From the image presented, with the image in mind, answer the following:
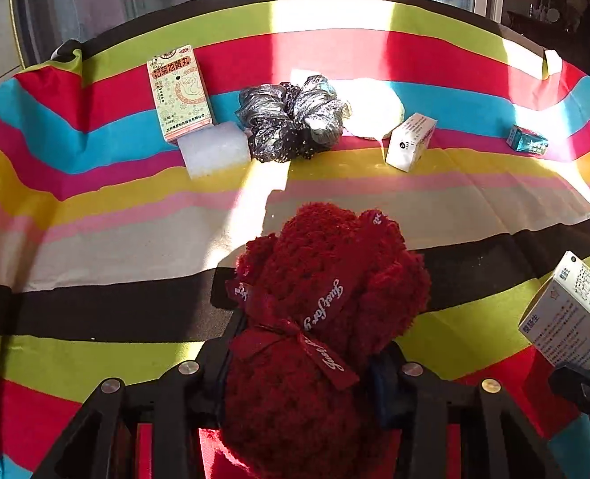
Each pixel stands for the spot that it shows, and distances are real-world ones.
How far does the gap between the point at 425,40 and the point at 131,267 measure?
1.254 feet

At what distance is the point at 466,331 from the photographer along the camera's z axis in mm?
127

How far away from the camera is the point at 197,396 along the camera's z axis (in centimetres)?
6.5

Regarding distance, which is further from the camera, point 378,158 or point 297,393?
point 378,158

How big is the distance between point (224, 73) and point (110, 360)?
0.29 metres

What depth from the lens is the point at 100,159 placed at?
0.27 m

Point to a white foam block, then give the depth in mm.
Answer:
(214, 149), 231 mm

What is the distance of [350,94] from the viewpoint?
0.855 feet

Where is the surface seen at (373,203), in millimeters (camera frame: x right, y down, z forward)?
(58, -27, 197)

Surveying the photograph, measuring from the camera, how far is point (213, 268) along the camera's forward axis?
0.546 feet

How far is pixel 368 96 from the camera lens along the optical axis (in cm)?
25.7

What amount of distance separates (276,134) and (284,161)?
27 mm

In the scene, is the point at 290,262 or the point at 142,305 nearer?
the point at 290,262

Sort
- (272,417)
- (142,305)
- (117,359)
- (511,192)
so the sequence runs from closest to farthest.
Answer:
(272,417) < (117,359) < (142,305) < (511,192)

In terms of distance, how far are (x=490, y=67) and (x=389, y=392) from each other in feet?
1.35

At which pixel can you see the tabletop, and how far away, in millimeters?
(80, 227), 202 millimeters

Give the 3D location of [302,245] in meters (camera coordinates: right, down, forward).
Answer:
(0.003, 0.002, 0.100)

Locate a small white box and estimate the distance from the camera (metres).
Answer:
(410,141), 0.208 metres

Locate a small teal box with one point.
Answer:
(528, 141)

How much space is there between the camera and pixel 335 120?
0.704ft

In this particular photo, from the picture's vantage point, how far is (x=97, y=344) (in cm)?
13.1
